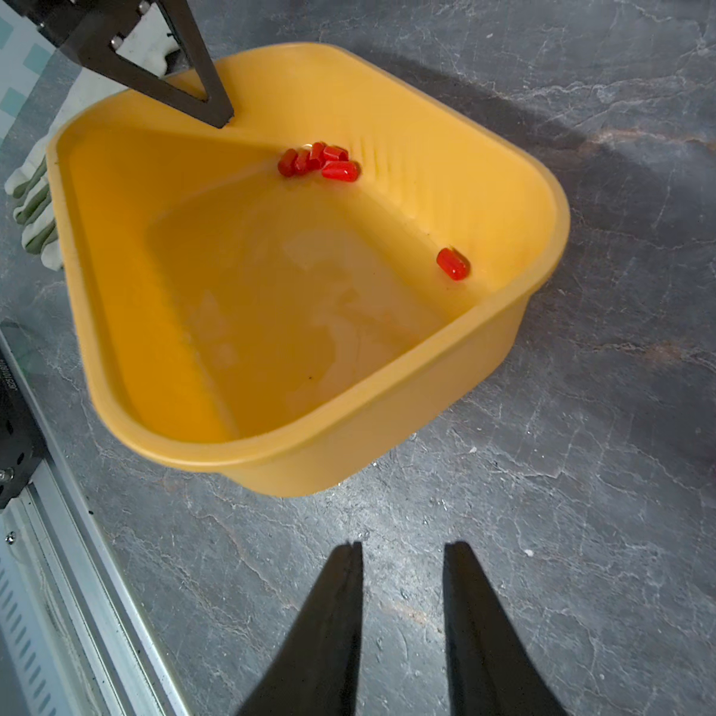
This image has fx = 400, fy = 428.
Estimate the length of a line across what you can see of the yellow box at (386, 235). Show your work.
True size ≈ 17.8 cm
Edges: (78, 339), (555, 179)
Size in the image = √((555 - 78)² + (339 - 179)²) = 503 px
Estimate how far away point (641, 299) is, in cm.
20.0
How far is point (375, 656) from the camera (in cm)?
21.9
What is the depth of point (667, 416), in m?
0.19
